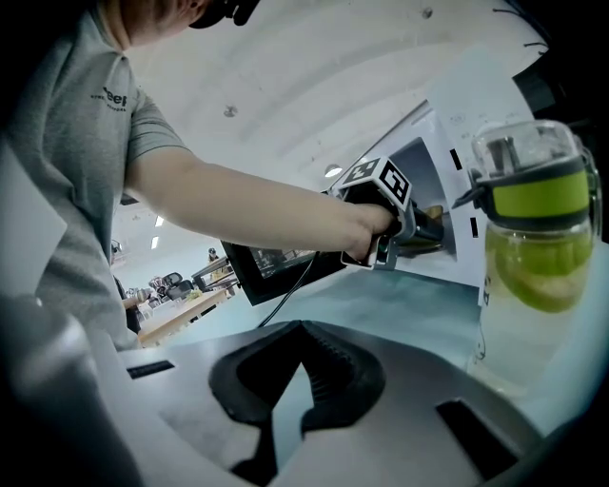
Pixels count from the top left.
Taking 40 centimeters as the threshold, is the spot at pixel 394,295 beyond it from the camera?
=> no
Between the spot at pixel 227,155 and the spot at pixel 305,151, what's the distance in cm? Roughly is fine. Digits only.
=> 244
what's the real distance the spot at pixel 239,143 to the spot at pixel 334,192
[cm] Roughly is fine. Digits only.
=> 377
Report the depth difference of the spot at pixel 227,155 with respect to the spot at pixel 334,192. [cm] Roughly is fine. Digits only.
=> 219
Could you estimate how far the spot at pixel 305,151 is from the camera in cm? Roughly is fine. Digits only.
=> 401
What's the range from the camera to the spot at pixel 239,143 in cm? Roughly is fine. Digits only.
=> 282
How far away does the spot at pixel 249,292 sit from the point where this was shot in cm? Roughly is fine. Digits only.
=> 41
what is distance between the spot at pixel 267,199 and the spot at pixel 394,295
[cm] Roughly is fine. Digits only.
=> 26
